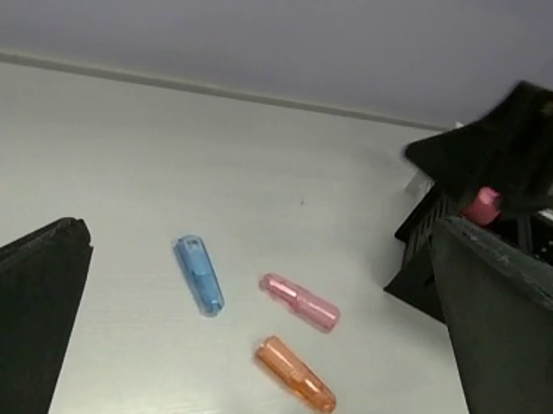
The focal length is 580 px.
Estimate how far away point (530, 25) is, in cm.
94.1
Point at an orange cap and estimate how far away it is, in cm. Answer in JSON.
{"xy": [274, 355], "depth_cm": 51.7}
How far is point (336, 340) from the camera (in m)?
0.572
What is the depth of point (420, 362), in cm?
59.8
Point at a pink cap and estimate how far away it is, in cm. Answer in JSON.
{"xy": [321, 312], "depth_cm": 57.7}
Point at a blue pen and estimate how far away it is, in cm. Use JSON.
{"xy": [190, 246], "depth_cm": 57.1}
